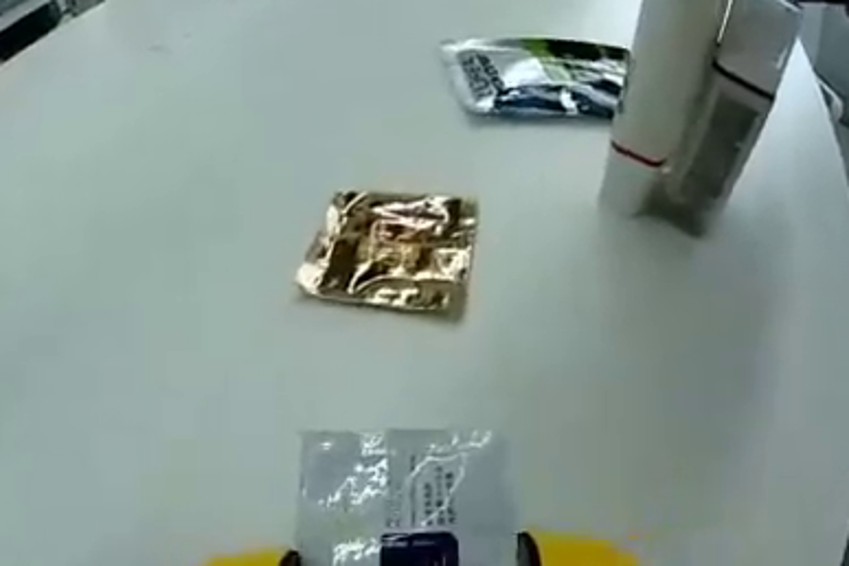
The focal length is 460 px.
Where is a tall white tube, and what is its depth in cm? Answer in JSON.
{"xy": [676, 31], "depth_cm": 11.3}
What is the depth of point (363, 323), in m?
0.166
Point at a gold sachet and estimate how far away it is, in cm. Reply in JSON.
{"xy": [389, 251], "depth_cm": 18.3}
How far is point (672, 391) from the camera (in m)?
0.143
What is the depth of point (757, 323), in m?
0.156
